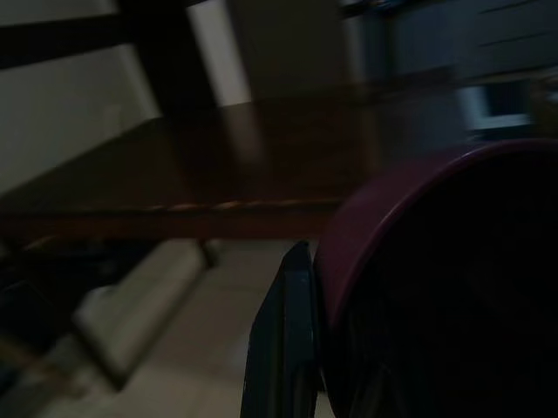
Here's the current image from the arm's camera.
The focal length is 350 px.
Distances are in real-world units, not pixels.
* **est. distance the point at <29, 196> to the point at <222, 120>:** 19 inches
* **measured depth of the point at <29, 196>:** 32 inches
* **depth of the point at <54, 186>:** 32 inches
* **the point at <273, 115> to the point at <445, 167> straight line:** 30 inches
